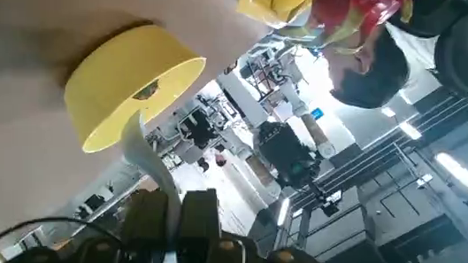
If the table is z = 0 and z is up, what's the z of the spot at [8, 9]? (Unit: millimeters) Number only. 0
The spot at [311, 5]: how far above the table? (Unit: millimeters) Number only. 45
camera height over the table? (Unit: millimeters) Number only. 106
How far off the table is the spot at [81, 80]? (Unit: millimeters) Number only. 15
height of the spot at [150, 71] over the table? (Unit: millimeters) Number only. 41
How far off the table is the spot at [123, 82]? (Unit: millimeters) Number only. 38
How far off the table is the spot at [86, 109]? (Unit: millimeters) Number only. 33
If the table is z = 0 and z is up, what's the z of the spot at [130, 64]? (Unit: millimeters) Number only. 30
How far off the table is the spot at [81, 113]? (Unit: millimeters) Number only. 33
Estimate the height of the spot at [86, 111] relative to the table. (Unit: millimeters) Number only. 34
